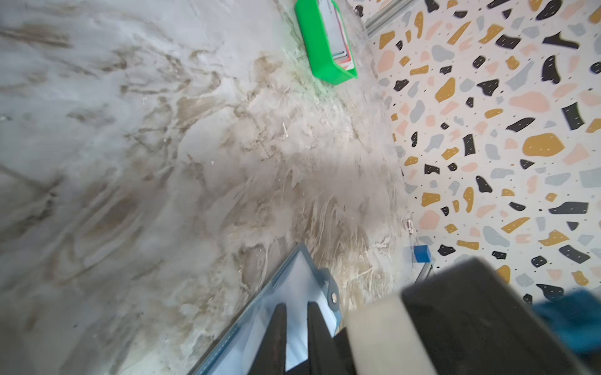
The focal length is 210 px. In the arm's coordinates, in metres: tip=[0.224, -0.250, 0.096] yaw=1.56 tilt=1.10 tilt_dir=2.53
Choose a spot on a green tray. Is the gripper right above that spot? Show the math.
Green tray: at (320, 48)
Where the gripper would land: (206, 301)
Error right in the picture ≈ 0.111 m
Error up in the picture ≈ 0.320 m
Picture right, in the arm's axes = (cos(yaw), sin(yaw)) = (cos(1.56), sin(1.56)) = (0.011, 1.000)
Picture up, in the arm's axes = (-sin(yaw), cos(yaw)) = (-1.000, 0.011)
Move = error right × picture right + error up × picture up = 0.111 × (0.011, 1.000) + 0.320 × (-1.000, 0.011) = (-0.319, 0.115) m
Goal = tip + move = (0.224, -0.250) + (-0.319, 0.115) = (-0.095, -0.135) m
Distance to move = √((-0.319)² + 0.115²) = 0.339 m
Lined up (within 0.02 m)? 0.339 ≥ 0.02, so no
